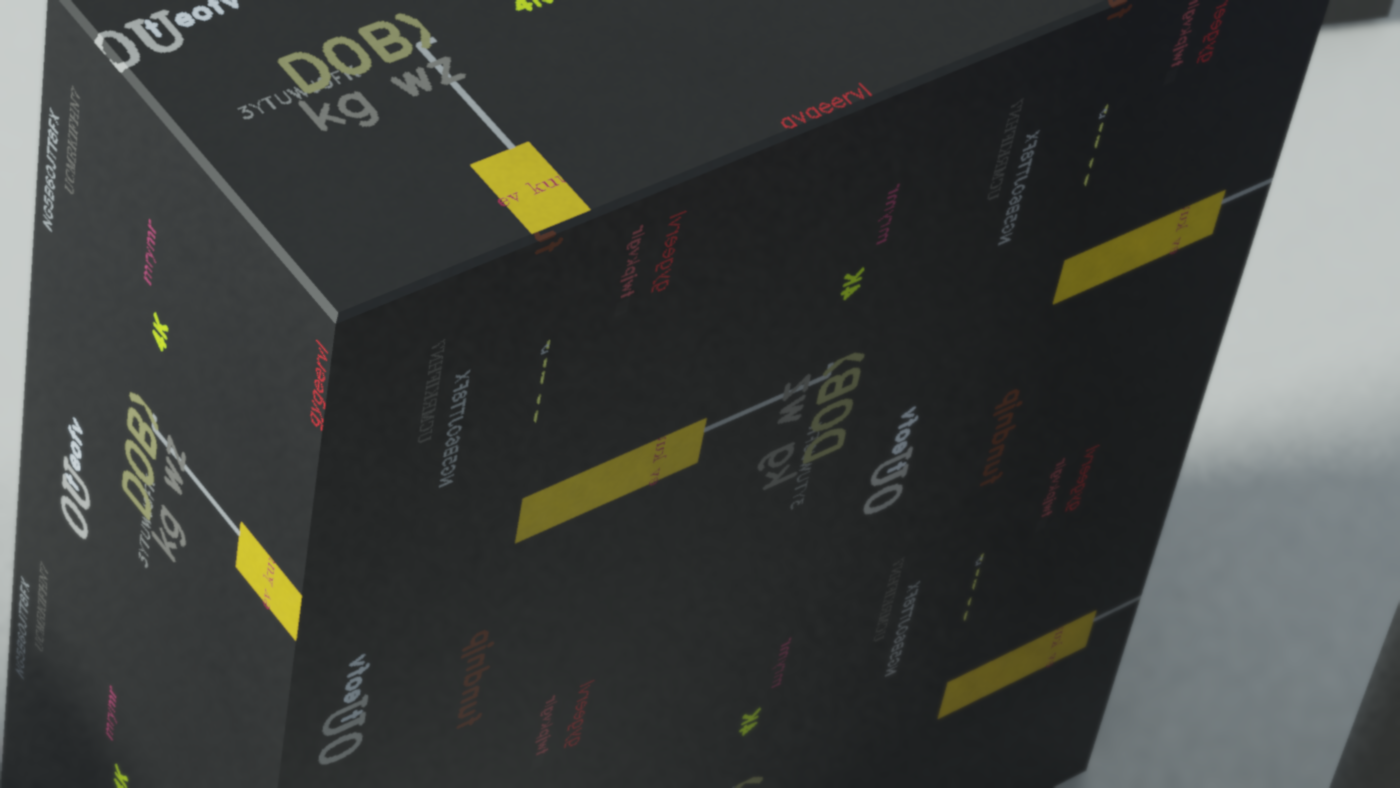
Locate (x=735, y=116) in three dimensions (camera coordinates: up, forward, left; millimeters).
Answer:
(34, 598, -4)

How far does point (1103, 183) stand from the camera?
2.142ft

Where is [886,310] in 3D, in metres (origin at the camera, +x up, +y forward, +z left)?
(0.011, 0.641, -0.025)

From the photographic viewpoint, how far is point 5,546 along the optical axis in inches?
30.62

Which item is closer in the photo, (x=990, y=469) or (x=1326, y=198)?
(x=990, y=469)

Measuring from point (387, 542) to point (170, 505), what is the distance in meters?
0.035

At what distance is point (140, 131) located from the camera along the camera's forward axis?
591 mm

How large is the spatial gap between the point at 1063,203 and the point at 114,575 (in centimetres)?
13.6

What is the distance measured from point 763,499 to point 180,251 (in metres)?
0.099

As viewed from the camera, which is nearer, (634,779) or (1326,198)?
(634,779)

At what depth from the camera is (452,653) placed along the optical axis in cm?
63.2

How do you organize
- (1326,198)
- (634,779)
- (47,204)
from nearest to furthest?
1. (47,204)
2. (634,779)
3. (1326,198)

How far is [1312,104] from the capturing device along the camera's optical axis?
0.895 meters

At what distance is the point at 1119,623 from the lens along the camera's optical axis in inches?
29.43

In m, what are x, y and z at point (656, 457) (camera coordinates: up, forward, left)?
(-0.008, 0.630, 0.006)

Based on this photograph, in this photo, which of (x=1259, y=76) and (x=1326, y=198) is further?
(x=1326, y=198)

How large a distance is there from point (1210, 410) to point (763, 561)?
0.621 feet

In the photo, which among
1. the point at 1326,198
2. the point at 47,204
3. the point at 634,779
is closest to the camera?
the point at 47,204

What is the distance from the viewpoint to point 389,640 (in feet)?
2.035

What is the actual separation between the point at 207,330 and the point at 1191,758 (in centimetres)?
24.2

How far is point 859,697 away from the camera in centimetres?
71.1

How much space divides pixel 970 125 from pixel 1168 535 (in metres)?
0.207

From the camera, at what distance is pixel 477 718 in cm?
64.7
